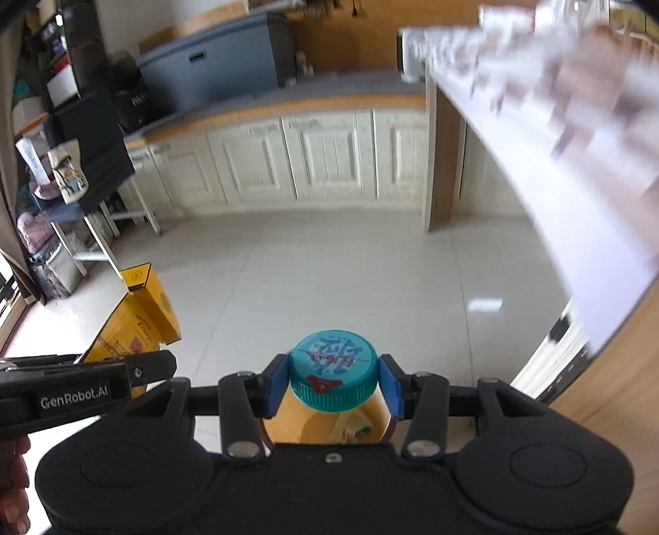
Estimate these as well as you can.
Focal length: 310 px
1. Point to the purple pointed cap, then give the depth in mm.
This image doesn't seem to have a purple pointed cap in it.
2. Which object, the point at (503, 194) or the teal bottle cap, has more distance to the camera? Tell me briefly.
the point at (503, 194)
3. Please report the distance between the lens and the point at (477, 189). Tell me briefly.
1111mm, roughly.
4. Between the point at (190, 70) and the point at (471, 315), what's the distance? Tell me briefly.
That's roughly 1533mm.
